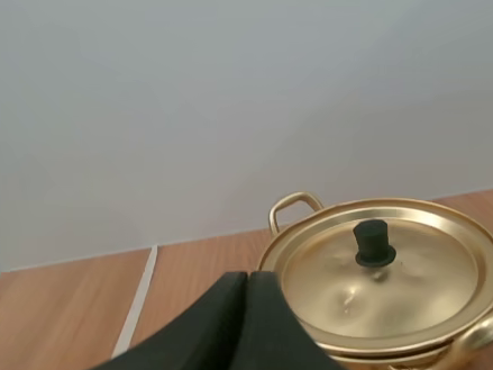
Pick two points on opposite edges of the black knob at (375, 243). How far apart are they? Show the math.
Real size ≈ 3.2 cm
Endpoints: (373, 219), (377, 266)
Apparent size = sqrt((377 - 373)^2 + (266 - 219)^2) = 47 px
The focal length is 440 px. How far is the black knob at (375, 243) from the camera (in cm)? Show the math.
Distance = focal length * real size / apparent size = 440 * 3.2 / 47 = 30.0 cm
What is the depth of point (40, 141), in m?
0.452
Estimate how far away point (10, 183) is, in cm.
47.0
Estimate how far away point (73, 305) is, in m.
0.437
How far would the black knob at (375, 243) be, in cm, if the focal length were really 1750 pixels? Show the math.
Distance = focal length * real size / apparent size = 1750 * 3.2 / 47 = 119.1 cm
